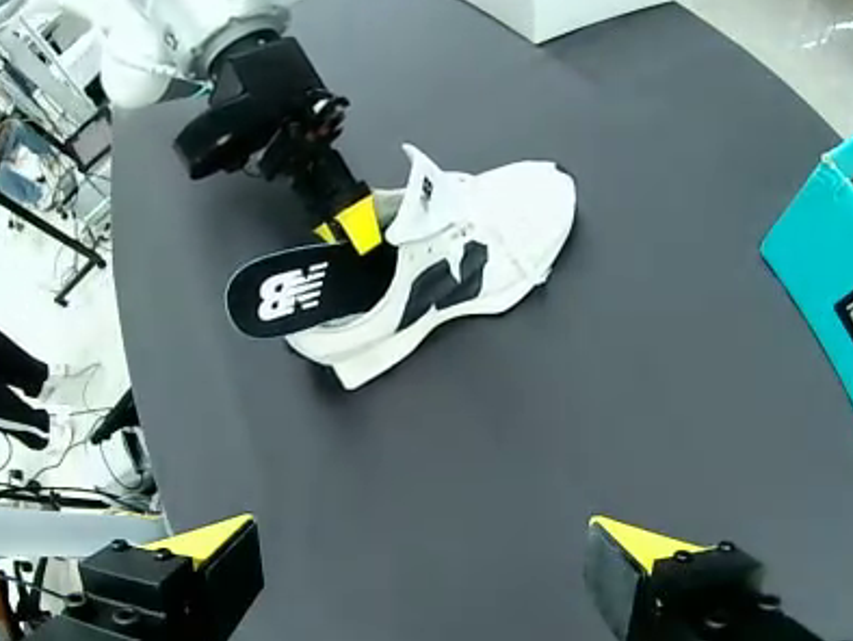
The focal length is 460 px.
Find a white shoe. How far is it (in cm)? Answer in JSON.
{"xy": [481, 239], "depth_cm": 35.7}
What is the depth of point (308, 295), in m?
0.33
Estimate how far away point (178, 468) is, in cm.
43.9
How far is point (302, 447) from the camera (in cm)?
41.4
